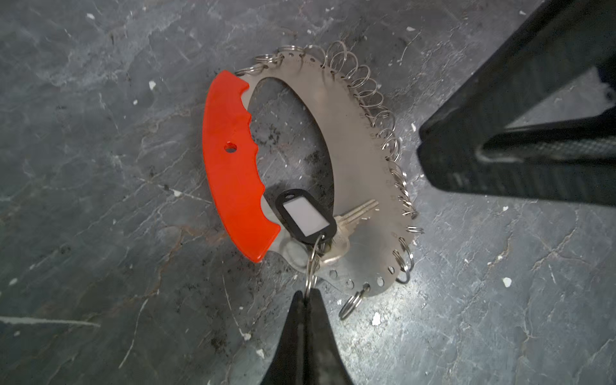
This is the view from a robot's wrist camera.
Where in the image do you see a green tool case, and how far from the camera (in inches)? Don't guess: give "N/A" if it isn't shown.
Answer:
N/A
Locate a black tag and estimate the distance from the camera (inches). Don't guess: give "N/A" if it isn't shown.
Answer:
(305, 216), 5.5in
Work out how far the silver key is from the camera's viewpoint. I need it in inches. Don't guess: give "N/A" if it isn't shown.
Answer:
6.1in
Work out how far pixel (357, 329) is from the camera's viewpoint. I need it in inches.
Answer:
5.5in
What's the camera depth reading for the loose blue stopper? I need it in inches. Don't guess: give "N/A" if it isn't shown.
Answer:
N/A
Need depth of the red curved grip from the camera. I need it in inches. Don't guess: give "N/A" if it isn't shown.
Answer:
5.6in
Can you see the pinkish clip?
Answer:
no
